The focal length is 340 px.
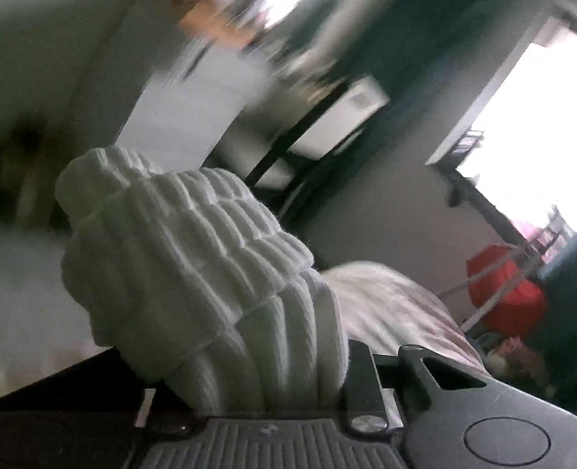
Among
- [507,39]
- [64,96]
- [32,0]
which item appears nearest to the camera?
[32,0]

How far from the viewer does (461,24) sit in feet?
4.572

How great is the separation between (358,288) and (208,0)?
0.929 metres

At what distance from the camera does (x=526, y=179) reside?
58.24 inches

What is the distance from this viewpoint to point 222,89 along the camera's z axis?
0.910m

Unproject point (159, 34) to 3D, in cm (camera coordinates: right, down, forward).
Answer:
(-33.3, -53.3, 74.2)

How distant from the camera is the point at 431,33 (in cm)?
147.0

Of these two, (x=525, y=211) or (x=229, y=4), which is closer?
(x=229, y=4)

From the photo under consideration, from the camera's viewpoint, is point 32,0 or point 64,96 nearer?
point 32,0

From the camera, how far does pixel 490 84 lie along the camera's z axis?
57.44 inches

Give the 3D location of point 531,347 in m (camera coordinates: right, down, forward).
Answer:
(1.168, 0.524, 1.254)

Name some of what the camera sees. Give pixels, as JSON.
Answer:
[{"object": "bright window", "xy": [542, 130]}]

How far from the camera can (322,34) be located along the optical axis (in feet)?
4.920

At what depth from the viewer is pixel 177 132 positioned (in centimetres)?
92.5

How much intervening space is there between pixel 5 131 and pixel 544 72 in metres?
2.541

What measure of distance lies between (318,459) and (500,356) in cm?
153.9

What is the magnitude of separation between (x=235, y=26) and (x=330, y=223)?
1234mm

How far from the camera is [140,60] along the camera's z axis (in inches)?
30.57
